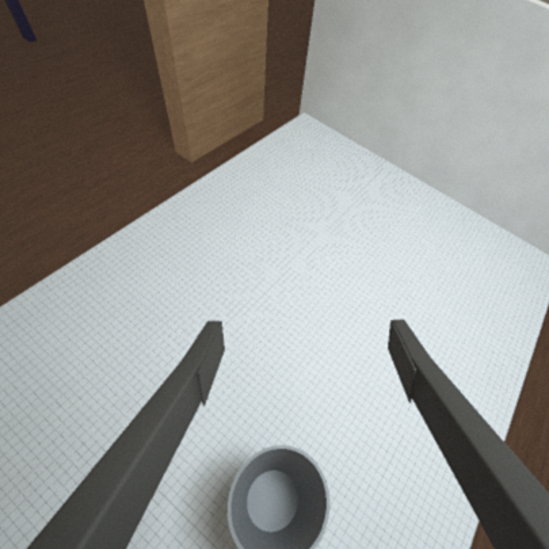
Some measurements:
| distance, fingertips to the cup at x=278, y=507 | 32.8 centimetres |
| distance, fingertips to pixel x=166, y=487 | 34.5 centimetres |
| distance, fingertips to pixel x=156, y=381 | 36.0 centimetres |
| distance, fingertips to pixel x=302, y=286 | 39.2 centimetres |
